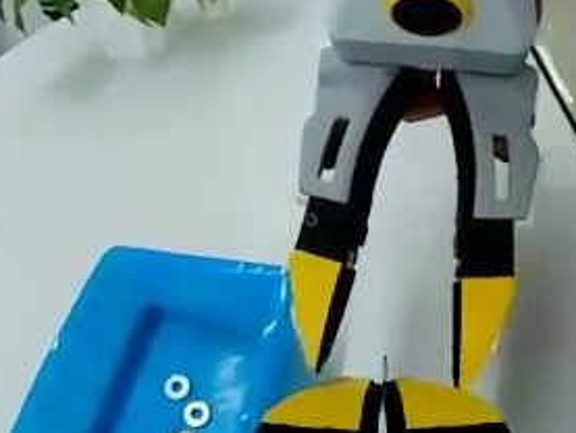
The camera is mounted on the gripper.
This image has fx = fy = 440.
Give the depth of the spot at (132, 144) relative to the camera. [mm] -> Approximately 451 mm
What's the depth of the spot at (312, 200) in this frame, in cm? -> Approximately 17.6 cm
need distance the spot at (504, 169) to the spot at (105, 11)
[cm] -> Approximately 70.0 cm
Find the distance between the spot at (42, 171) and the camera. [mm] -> Approximately 445 mm
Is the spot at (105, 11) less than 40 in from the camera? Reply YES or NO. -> YES
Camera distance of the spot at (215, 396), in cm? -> Approximately 23.2 cm
